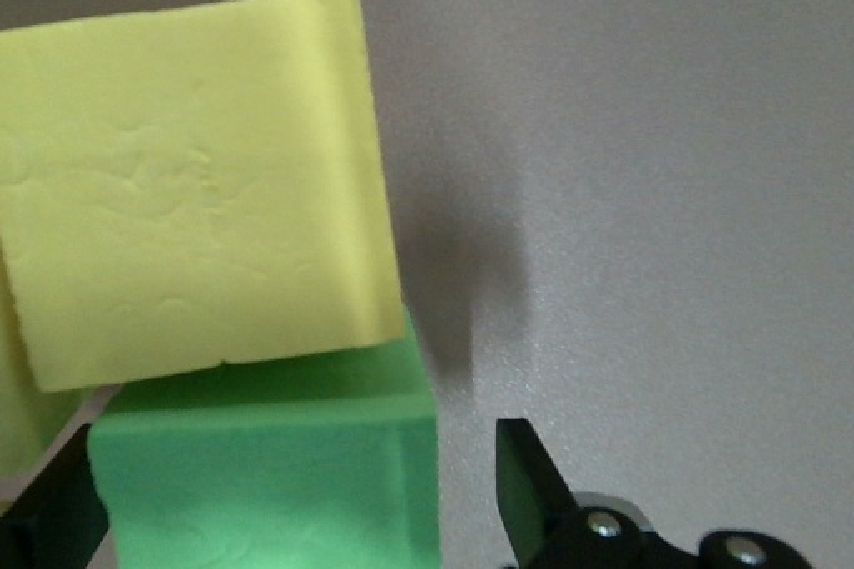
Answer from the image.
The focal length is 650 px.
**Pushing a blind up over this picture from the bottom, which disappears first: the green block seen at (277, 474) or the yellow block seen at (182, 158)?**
the green block

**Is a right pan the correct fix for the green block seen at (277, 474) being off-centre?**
no

